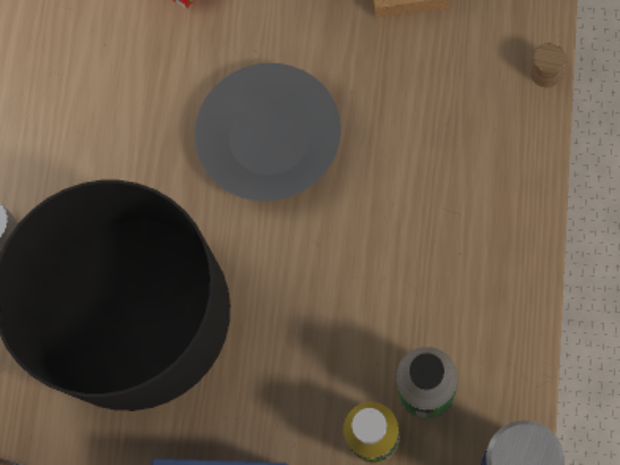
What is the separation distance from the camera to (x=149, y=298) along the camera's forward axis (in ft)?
3.921

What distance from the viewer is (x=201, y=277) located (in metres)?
1.196

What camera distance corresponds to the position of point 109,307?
1.196 m

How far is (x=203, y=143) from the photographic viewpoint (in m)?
1.221

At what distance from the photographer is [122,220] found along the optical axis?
1.216 m

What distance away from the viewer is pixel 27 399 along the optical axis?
1183 millimetres

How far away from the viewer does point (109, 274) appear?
1.206m

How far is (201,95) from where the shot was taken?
4.113ft

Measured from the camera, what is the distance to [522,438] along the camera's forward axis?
100.7 cm
